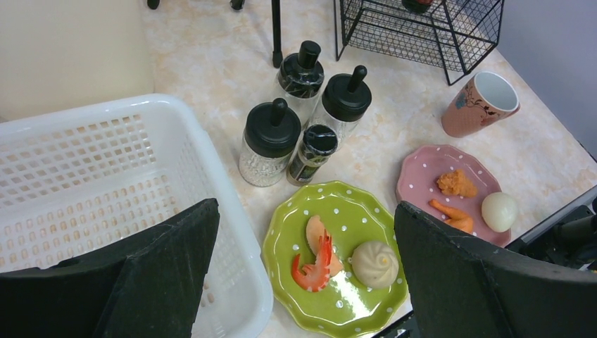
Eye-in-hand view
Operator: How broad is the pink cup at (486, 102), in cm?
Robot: 7.8
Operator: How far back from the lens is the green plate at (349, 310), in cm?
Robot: 36.7
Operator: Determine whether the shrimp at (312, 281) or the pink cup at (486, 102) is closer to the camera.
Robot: shrimp
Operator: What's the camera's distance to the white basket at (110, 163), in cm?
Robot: 34.6
